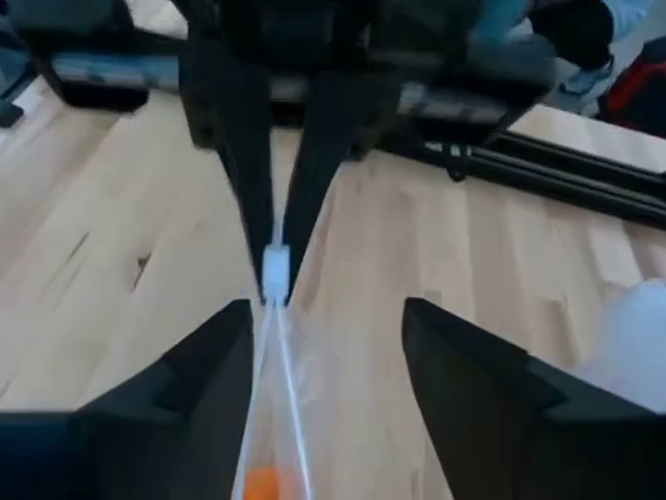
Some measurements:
How far do I need to slide sideways to line up with the plastic wrapper seen at 659,363?
[a] 0.139 m to the left
[b] 0.139 m to the right
-> b
what's the forward distance to the plastic wrapper seen at 659,363 from the fingertips along the gripper's axis
[a] 0.081 m
[b] 0.114 m
[c] 0.057 m
-> c
